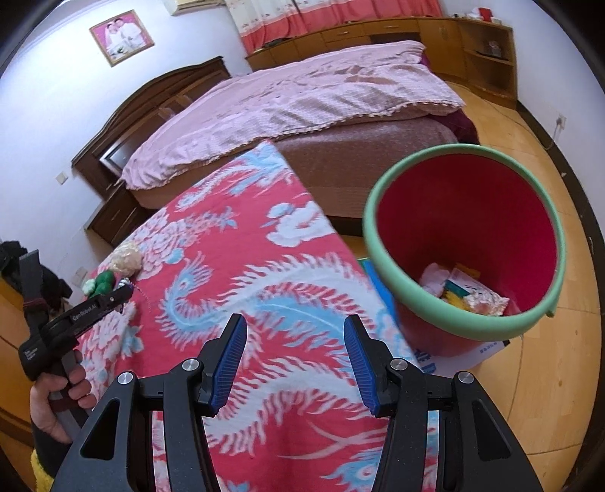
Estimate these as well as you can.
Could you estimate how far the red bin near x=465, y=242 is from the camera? Estimated at 32.9cm.
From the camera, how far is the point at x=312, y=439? The point at x=312, y=439 sits about 11.6cm away.
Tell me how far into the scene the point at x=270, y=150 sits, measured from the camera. 36.7cm, roughly.
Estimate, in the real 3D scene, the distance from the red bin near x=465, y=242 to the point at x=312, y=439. Roughly 38.0cm in a straight line.
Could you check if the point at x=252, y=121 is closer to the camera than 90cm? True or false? True.
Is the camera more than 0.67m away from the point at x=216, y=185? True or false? False.
